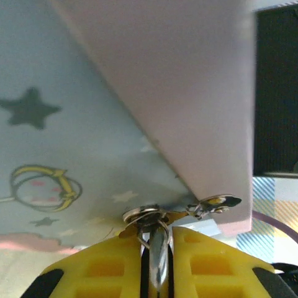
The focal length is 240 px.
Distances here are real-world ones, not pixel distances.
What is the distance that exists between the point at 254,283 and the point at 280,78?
0.431m

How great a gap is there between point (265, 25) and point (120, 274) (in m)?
0.481

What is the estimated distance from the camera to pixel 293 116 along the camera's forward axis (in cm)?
39.8

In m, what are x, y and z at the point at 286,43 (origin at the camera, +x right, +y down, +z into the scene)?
(0.233, -0.178, 0.404)

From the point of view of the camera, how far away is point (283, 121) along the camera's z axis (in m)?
0.405

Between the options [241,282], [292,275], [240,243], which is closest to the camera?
[241,282]

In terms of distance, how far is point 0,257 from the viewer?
12.6 centimetres

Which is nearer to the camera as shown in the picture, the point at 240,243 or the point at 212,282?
the point at 212,282

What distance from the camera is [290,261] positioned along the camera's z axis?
1.850 feet

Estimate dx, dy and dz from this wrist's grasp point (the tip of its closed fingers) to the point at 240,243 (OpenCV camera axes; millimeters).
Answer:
(231, 206, 521)

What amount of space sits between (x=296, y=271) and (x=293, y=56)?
0.340 meters

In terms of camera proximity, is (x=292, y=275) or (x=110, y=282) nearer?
(x=110, y=282)

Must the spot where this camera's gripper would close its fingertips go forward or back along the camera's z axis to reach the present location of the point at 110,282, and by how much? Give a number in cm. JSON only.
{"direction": "back", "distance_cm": 3.3}

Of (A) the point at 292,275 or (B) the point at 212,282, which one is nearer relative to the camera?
(B) the point at 212,282

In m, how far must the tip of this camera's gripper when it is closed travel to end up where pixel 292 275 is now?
0.200

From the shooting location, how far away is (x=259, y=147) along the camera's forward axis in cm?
42.0

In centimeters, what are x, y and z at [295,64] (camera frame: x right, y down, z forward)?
(24.5, -14.1, 39.8)

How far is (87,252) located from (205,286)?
1.38 inches

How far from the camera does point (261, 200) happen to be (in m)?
0.609

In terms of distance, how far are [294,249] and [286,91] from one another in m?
0.389

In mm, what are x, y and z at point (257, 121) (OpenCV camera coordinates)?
(191, -48, 422)

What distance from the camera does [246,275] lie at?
0.059 meters

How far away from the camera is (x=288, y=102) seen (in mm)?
402

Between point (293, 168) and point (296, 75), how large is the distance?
0.155m

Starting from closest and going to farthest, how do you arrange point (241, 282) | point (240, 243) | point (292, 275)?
point (241, 282)
point (292, 275)
point (240, 243)

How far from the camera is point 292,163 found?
1.305 feet
